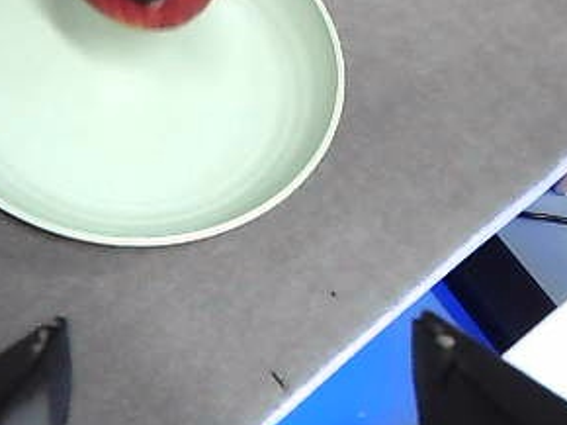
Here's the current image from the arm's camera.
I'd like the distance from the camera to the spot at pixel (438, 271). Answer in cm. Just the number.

41.2

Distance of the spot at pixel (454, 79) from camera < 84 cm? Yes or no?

Yes

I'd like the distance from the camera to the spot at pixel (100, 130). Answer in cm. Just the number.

40.8

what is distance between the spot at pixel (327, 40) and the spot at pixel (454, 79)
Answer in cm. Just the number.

7.6

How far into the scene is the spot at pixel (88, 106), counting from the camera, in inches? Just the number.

16.2

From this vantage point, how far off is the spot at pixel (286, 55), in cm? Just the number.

43.7

